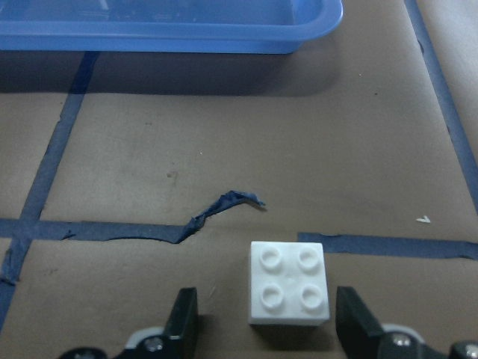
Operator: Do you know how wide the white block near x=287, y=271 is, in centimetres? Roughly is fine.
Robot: 3
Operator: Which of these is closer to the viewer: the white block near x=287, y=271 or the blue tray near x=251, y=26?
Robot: white block
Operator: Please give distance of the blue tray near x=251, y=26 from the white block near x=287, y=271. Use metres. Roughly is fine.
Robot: 0.14
